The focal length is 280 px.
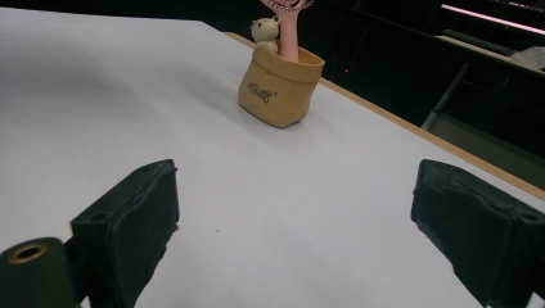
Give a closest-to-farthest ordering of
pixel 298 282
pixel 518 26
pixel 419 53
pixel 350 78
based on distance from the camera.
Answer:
pixel 298 282, pixel 518 26, pixel 419 53, pixel 350 78

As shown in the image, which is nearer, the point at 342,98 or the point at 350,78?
the point at 342,98

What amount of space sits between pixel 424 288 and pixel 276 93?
213mm

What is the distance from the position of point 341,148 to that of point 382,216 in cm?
10.1

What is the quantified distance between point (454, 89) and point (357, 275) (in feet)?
5.091

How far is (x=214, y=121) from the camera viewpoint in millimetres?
296

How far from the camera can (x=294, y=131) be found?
1.057ft

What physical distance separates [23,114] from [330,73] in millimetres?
1748

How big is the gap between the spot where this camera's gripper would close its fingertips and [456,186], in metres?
0.056

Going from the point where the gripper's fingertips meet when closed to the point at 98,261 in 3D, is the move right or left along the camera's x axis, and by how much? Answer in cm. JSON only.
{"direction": "left", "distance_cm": 4.6}

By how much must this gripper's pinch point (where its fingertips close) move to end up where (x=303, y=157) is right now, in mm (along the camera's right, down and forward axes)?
(23, -3, 170)

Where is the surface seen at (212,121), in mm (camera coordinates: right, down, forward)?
(-63, -34, 295)

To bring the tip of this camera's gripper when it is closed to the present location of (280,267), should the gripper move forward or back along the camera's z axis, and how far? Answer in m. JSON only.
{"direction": "forward", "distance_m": 0.060}

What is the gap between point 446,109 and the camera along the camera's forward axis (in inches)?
58.83

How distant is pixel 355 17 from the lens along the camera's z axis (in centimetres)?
112.9

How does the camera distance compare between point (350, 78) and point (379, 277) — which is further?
point (350, 78)

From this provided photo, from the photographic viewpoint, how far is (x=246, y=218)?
0.198 metres

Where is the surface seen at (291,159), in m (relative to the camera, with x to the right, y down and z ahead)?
(0.019, 0.006, 0.272)

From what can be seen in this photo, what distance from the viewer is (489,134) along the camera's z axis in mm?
1408

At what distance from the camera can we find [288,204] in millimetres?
220

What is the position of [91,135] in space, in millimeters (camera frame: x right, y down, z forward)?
(-148, -15, 229)

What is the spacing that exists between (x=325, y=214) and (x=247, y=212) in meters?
0.063

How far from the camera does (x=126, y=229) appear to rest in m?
0.063

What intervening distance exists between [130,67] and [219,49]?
0.634 feet

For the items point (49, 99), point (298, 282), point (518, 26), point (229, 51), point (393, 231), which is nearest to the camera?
point (298, 282)

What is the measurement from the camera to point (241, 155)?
25.7 centimetres

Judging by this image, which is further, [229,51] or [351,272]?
[229,51]
